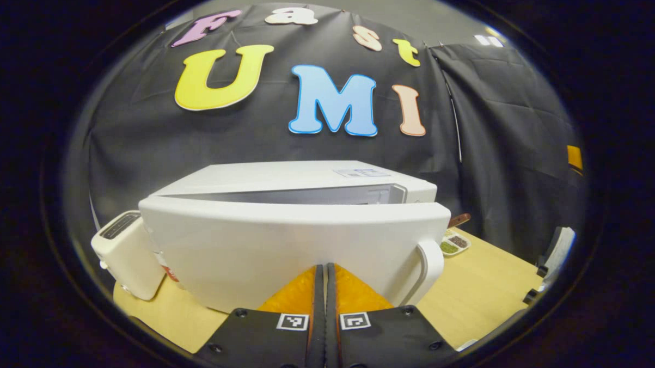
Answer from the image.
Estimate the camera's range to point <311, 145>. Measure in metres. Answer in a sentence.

The distance from the camera to point <311, 145> is 0.581 m.

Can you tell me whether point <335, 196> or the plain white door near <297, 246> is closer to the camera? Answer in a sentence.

Weighing point <335, 196> against the plain white door near <297, 246> for camera distance, the nearer is the plain white door near <297, 246>.

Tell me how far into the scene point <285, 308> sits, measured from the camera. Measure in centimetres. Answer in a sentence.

The camera is separated from point <285, 308> by 7.2 cm.

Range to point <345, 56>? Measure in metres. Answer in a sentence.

Along the camera's viewing axis, point <345, 56> is 0.564 m out.

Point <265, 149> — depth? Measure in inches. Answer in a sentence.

The distance between the lens and point <265, 149> is 20.5 in.

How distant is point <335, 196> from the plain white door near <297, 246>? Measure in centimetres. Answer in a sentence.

Point <335, 196> lies at a distance from the plain white door near <297, 246> of about 10.1 cm.

